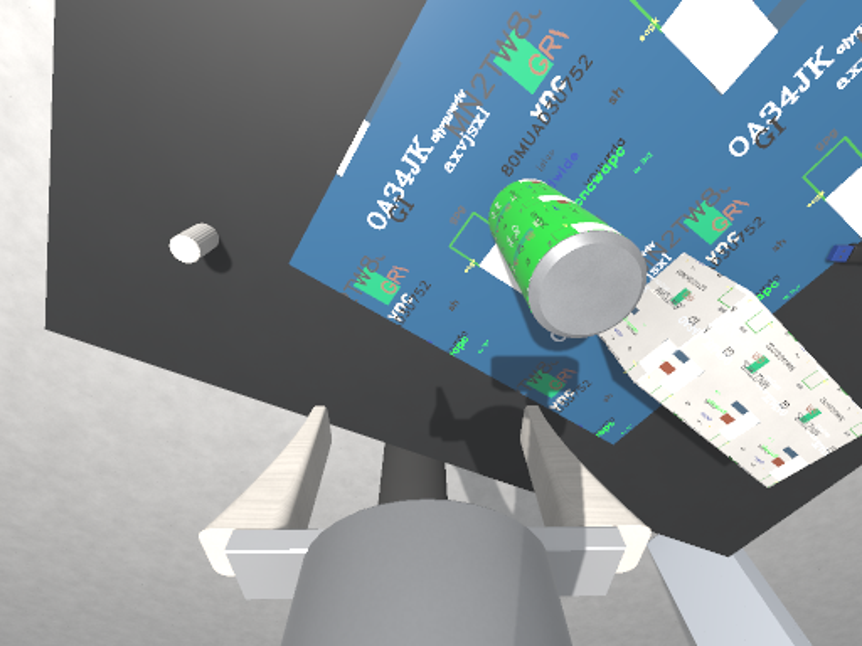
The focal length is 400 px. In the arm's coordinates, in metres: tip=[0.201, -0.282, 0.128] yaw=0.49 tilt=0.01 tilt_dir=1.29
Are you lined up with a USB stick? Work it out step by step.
USB stick: at (846, 253)
Spot straight below the gripper: (424, 253)
Gap right in the picture ≈ 0.324 m
Gap up in the picture ≈ 0.000 m
Picture right, in the arm's axes = (cos(yaw), sin(yaw)) = (cos(0.49), sin(0.49)) = (0.882, 0.471)
Picture up, in the arm's axes = (-sin(yaw), cos(yaw)) = (-0.471, 0.882)
Move = gap right × picture right + gap up × picture up = 0.324 × (0.882, 0.471) + 0.000 × (-0.471, 0.882) = (0.286, 0.153) m
New position = tip + move = (0.201, -0.282) + (0.286, 0.153) = (0.487, -0.129) m
Distance to move = √(0.286² + 0.153²) = 0.324 m
Lined up (within 0.02 m)? 0.324 ≥ 0.02, so no
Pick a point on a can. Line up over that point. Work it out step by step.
Can: at (566, 259)
Spot straight below the gripper: (424, 253)
Gap right in the picture ≈ 0.060 m
Gap up in the picture ≈ 0.045 m
Picture right, in the arm's axes = (cos(yaw), sin(yaw)) = (cos(0.49), sin(0.49)) = (0.882, 0.471)
Picture up, in the arm's axes = (-sin(yaw), cos(yaw)) = (-0.471, 0.882)
Move = gap right × picture right + gap up × picture up = 0.060 × (0.882, 0.471) + 0.045 × (-0.471, 0.882) = (0.032, 0.068) m
New position = tip + move = (0.201, -0.282) + (0.032, 0.068) = (0.233, -0.214) m
Distance to move = √(0.032² + 0.068²) = 0.075 m
Lined up before the move (within 0.02 m)? 0.075 ≥ 0.02, so no
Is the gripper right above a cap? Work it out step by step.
Cap: at (194, 243)
Spot straight below the gripper: (424, 253)
Gap right in the picture ≈ -0.155 m
Gap up in the picture ≈ 0.019 m
Picture right, in the arm's axes = (cos(yaw), sin(yaw)) = (cos(0.49), sin(0.49)) = (0.882, 0.471)
Picture up, in the arm's axes = (-sin(yaw), cos(yaw)) = (-0.471, 0.882)
Move = gap right × picture right + gap up × picture up = -0.155 × (0.882, 0.471) + 0.019 × (-0.471, 0.882) = (-0.146, -0.056) m
New position = tip + move = (0.201, -0.282) + (-0.146, -0.056) = (0.055, -0.338) m
Distance to move = √((-0.146)² + (-0.056)²) = 0.156 m
Lined up (within 0.02 m)? 0.156 ≥ 0.02, so no
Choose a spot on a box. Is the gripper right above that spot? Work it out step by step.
Box: at (733, 372)
Spot straight below the gripper: (424, 253)
Gap right in the picture ≈ 0.212 m
Gap up in the picture ≈ -0.061 m
Picture right, in the arm's axes = (cos(yaw), sin(yaw)) = (cos(0.49), sin(0.49)) = (0.882, 0.471)
Picture up, in the arm's axes = (-sin(yaw), cos(yaw)) = (-0.471, 0.882)
Move = gap right × picture right + gap up × picture up = 0.212 × (0.882, 0.471) + (-0.061) × (-0.471, 0.882) = (0.216, 0.046) m
New position = tip + move = (0.201, -0.282) + (0.216, 0.046) = (0.417, -0.236) m
Distance to move = √(0.216² + 0.046²) = 0.221 m
Lined up (within 0.02 m)? 0.221 ≥ 0.02, so no
